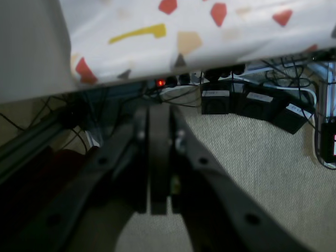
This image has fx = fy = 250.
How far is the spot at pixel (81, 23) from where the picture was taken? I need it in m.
~0.131 m.
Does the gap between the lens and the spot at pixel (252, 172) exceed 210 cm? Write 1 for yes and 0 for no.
0
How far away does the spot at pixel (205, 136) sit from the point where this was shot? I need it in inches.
~36.9 in.
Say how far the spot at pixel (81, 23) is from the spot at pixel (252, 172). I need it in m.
~0.933 m.
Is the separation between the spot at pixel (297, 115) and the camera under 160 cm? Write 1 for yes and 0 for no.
1
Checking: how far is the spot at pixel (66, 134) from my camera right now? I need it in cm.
~75.0 cm.
